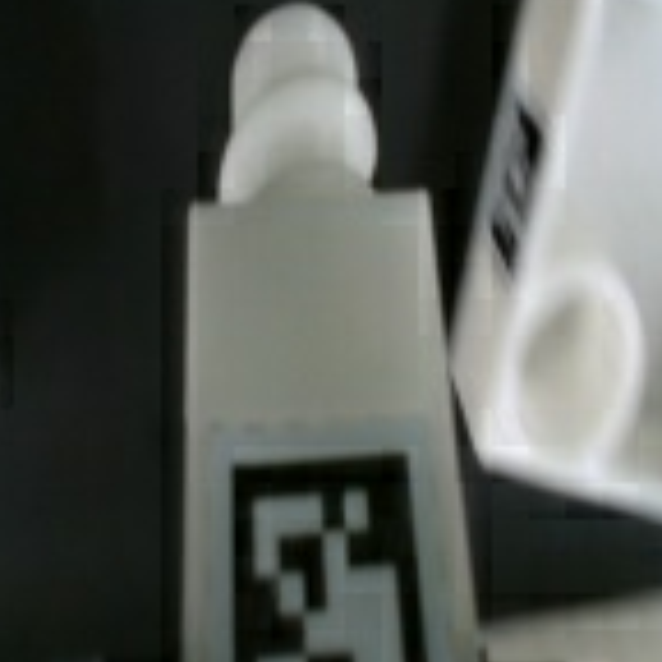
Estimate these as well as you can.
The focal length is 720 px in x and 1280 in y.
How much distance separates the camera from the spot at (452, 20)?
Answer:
18.2 cm
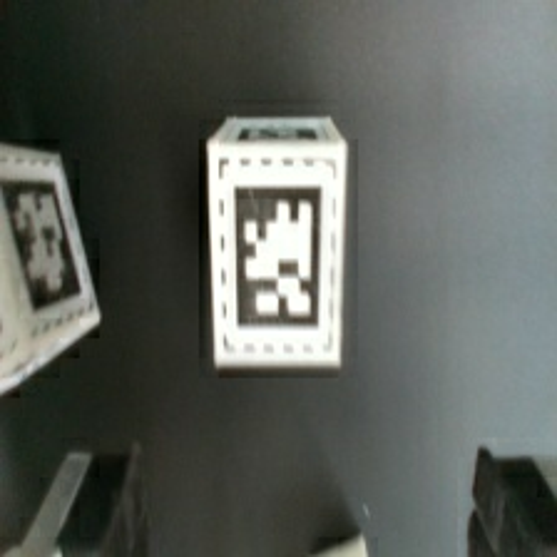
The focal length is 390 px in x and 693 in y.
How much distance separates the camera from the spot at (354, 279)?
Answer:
12.4 cm
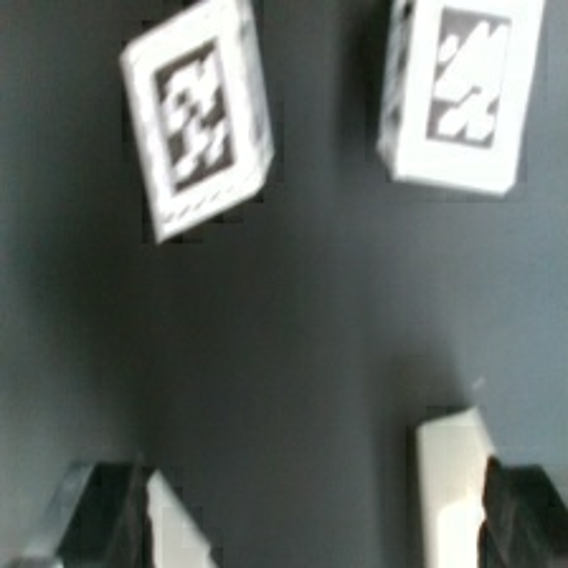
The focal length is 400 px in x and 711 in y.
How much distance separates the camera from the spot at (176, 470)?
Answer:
16.7 cm
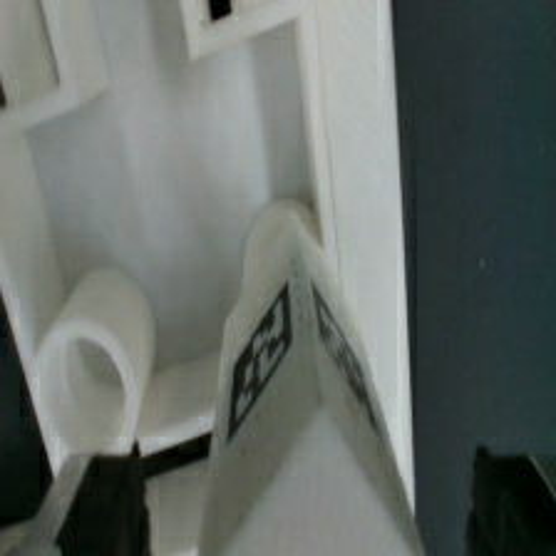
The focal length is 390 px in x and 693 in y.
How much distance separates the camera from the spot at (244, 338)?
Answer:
10.9 cm
